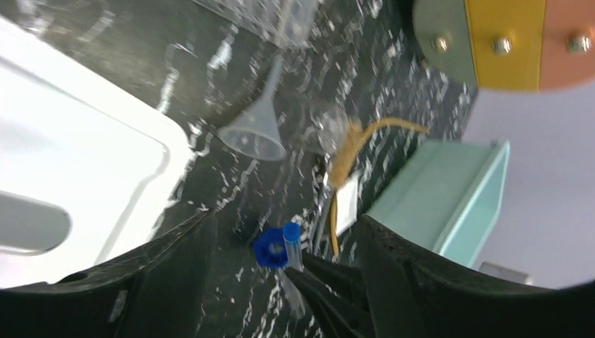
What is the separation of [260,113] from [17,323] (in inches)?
11.80

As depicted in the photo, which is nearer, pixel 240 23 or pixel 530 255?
pixel 240 23

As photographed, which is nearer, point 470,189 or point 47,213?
point 47,213

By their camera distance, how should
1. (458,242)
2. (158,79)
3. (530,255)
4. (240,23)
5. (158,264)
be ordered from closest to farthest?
(158,264)
(158,79)
(240,23)
(458,242)
(530,255)

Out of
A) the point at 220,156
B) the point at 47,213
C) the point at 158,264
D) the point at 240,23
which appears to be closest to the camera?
the point at 158,264

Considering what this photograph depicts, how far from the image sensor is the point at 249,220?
0.361 metres

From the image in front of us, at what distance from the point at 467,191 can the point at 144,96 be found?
467 mm

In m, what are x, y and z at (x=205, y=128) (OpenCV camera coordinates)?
(-0.085, -0.037, 0.289)

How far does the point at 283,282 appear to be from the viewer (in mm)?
440

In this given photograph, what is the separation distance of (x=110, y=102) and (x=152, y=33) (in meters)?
0.062

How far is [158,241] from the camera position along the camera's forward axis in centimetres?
9.7

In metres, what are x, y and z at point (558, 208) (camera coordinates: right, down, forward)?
(0.573, 0.087, 0.698)

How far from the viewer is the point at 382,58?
1.530 feet

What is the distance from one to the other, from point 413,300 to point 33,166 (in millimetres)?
230

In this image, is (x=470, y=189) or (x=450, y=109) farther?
(x=450, y=109)

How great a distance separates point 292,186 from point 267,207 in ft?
0.145

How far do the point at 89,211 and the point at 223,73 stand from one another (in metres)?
0.158

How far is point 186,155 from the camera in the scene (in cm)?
27.2

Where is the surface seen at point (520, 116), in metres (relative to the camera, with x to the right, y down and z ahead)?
(0.547, -0.128, 0.782)

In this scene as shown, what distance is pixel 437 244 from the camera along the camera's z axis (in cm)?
44.2

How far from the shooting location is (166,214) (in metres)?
0.284

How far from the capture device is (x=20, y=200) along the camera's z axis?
19.1cm

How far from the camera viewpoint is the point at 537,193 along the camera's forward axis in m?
0.726
